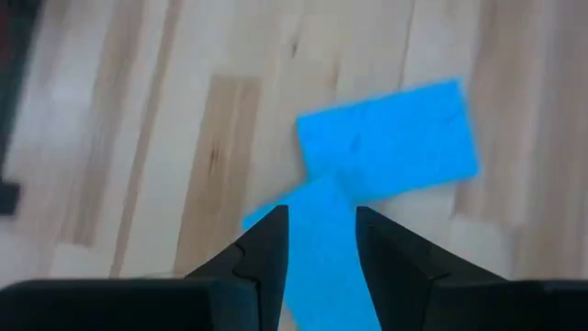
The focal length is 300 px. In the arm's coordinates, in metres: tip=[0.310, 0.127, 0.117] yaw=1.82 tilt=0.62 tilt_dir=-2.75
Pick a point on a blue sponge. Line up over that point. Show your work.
Blue sponge: pixel (392, 139)
Spot straight below the gripper: (322, 231)
Gap right in the image ≈ 0.052 m
Gap up in the image ≈ 0.065 m
Image right, in the arm's axes = (cos(yaw), sin(yaw)) = (cos(1.82), sin(1.82)) = (-0.247, 0.969)
Image up, in the arm's axes = (-sin(yaw), cos(yaw)) = (-0.969, -0.247)
Move = gap right * image right + gap up * image up = 0.052 * (-0.247, 0.969) + 0.065 * (-0.969, -0.247) = (-0.076, 0.034) m
Target = tip + move = (0.310, 0.127) + (-0.076, 0.034) = (0.234, 0.161) m
Length of the move = sqrt((-0.076)^2 + 0.034^2) = 0.083 m
Lined up already (within 0.02 m)? 0.083 >= 0.02, so no
